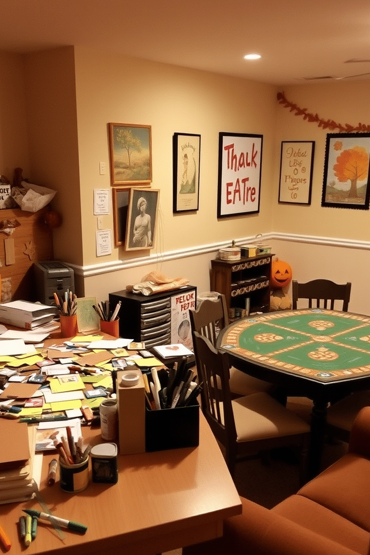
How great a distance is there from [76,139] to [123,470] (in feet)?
8.66

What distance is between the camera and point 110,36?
3095 millimetres

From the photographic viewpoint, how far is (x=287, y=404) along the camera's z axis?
3.38 meters

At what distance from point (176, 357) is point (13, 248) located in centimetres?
194

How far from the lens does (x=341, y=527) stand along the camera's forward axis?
1.75m

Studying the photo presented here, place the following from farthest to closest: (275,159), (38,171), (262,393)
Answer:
(275,159)
(38,171)
(262,393)

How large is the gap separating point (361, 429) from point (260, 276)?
3102 mm

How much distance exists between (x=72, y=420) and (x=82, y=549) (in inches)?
21.0

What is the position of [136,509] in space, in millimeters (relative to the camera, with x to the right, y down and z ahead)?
(-123, 583, 1289)

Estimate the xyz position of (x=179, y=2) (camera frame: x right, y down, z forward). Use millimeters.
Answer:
(-28, -1310, 2371)

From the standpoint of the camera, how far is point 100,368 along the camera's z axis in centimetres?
209

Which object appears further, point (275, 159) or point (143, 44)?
point (275, 159)

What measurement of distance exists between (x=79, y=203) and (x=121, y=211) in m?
0.40

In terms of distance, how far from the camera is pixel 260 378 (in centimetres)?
252

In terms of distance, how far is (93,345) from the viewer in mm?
2367

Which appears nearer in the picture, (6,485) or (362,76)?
(6,485)

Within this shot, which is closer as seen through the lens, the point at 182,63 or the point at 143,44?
the point at 143,44

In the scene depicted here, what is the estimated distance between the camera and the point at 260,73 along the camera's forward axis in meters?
4.53

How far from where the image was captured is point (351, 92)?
484cm

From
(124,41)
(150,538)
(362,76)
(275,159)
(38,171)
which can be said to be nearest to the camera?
(150,538)

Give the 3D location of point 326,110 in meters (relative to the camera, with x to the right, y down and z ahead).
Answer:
(1.43, -1.69, 5.03)

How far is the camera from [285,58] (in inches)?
147

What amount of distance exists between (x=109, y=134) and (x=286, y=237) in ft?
8.50
